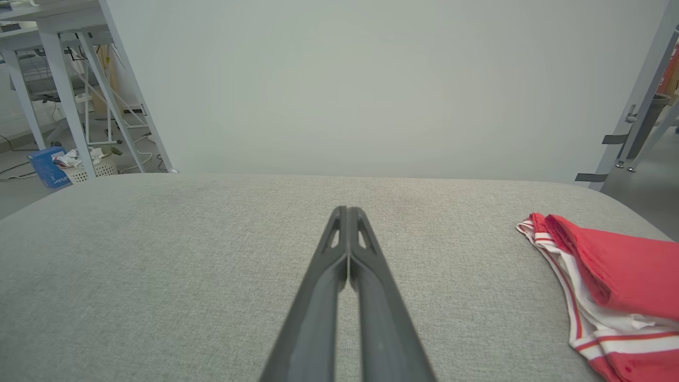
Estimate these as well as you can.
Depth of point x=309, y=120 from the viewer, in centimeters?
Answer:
In this image, the depth of point x=309, y=120 is roughly 66.8 centimeters.
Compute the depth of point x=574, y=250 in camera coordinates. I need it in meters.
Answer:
The camera is separated from point x=574, y=250 by 0.243 meters.
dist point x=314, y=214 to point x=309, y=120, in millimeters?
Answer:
The real-world distance between point x=314, y=214 and point x=309, y=120 is approximately 371 millimeters.
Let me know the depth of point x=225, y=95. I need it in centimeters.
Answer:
From the viewpoint of this photo, point x=225, y=95 is 68.4 centimeters away.
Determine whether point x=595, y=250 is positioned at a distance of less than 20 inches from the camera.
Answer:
yes
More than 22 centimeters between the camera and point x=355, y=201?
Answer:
yes
